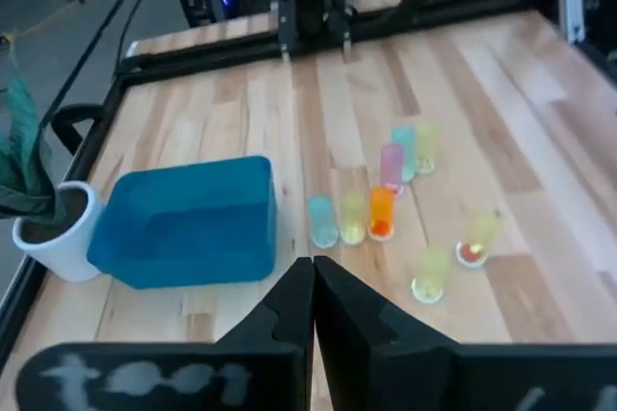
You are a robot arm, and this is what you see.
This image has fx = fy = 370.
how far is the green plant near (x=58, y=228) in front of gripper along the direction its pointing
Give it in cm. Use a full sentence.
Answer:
The gripper's remaining advance to be level with the green plant near (x=58, y=228) is 26.6 cm.
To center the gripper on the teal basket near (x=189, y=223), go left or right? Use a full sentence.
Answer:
The lateral correction needed for the teal basket near (x=189, y=223) is to the left.
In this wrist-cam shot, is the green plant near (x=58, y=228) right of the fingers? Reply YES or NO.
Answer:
NO
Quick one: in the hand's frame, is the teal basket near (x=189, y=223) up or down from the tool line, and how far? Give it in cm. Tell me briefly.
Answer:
It's 11.4 cm down.
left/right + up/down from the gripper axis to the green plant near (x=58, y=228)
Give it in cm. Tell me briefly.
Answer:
Move 25.1 cm left and 10.0 cm down.
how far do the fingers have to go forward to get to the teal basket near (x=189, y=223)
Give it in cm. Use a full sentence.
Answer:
The remaining forward travel before the fingers are even with the teal basket near (x=189, y=223) is 32.0 cm.
